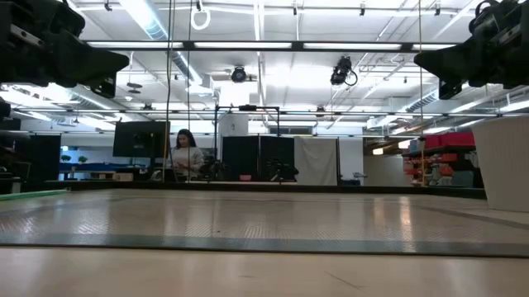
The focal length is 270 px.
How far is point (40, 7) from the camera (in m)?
0.360
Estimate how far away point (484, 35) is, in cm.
40.2
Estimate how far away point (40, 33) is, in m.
0.352
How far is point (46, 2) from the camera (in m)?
0.360
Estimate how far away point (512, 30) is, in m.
0.323
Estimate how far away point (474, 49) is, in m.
0.370
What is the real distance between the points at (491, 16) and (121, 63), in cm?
52.3
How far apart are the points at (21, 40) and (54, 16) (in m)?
0.081
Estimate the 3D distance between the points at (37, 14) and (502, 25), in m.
0.633
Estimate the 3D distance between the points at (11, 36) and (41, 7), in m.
0.104
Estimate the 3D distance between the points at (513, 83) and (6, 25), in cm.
64.2
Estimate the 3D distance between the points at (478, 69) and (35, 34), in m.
0.586
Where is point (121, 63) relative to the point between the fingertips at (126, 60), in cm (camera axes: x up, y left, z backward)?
-0.7, 0.3, 0.7
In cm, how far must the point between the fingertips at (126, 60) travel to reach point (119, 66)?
1.2
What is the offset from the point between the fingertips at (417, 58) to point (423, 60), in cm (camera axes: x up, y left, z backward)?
-0.7, -0.5, 0.9
